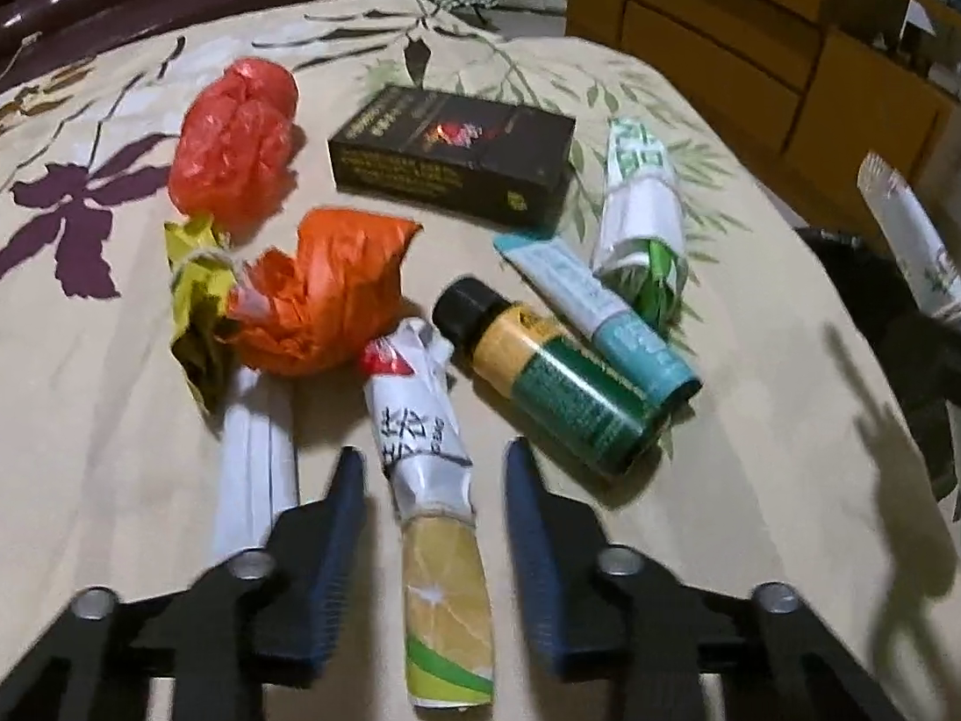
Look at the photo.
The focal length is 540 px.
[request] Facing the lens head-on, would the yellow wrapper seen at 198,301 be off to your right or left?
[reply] right
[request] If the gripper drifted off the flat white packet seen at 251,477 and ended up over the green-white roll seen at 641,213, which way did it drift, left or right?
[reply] right
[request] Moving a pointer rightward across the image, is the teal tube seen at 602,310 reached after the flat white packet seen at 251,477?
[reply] yes
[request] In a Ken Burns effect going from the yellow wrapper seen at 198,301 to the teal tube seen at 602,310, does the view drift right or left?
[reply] right
